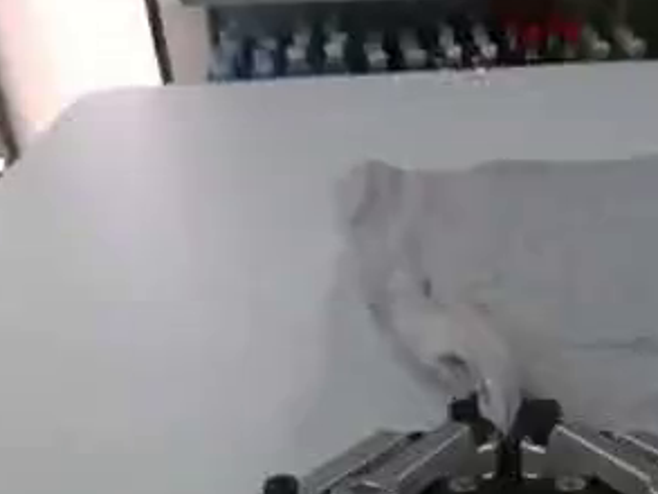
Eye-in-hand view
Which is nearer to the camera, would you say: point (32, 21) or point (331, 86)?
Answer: Point (331, 86).
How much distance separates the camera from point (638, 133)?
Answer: 51.3 centimeters.
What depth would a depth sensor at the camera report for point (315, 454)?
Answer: 28.9 centimeters.
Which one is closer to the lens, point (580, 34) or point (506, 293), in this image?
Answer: Point (506, 293).
